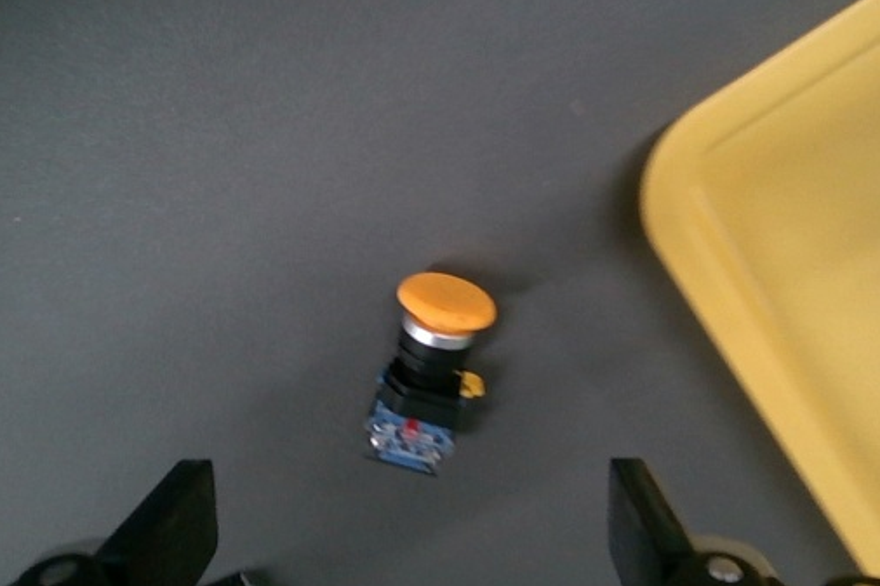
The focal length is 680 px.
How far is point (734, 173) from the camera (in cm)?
25.7
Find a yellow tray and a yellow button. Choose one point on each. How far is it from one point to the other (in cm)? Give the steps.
Yellow tray: pixel (818, 200), depth ~ 25.8 cm
Yellow button: pixel (444, 303), depth ~ 25.2 cm
Difference across the image ~ 15.0 cm
Depth difference = 25.8 - 25.2 = 0.6 cm
Total distance = sqrt(difference across the image**2 + depth difference**2) = sqrt(15.0**2 + 0.6**2) = 15.0 cm
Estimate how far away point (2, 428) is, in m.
0.307
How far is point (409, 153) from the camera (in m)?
0.263
